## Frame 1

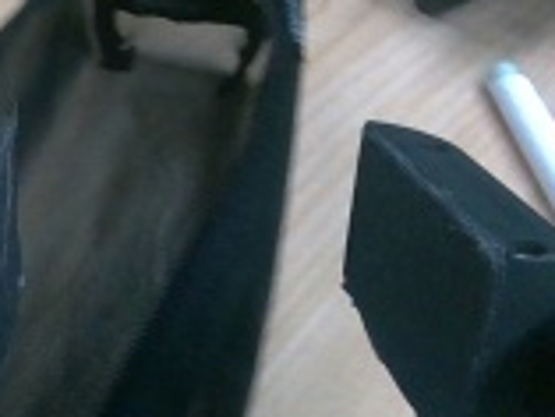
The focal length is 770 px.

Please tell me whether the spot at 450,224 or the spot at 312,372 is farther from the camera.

the spot at 312,372

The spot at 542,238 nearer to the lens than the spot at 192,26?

yes

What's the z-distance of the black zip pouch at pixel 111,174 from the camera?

approx. 23.7 cm

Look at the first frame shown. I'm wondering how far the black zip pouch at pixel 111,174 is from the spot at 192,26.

approx. 5.9 cm

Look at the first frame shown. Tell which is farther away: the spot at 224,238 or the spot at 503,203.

the spot at 224,238

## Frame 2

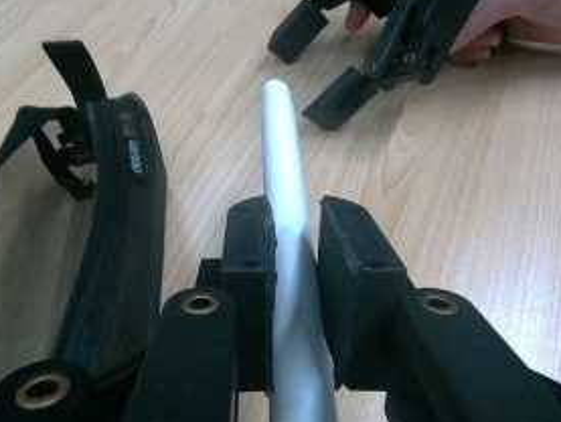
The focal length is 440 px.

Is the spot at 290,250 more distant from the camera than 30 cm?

no

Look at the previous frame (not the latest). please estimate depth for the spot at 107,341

approx. 20.3 cm

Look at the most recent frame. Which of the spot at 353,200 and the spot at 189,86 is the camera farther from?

the spot at 189,86

